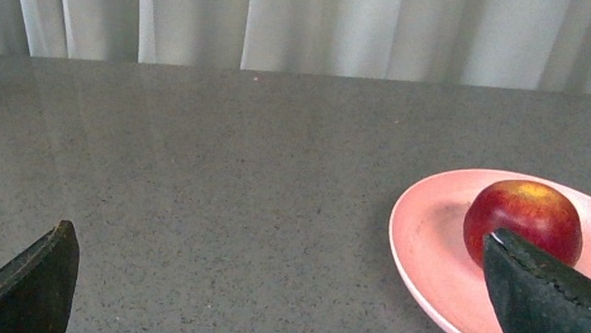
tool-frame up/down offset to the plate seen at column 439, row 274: 23 cm down
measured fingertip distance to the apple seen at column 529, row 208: 34 cm
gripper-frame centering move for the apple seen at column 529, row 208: 21 cm right and 16 cm down
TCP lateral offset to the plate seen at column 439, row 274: 16 cm right
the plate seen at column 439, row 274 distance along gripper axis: 22 cm
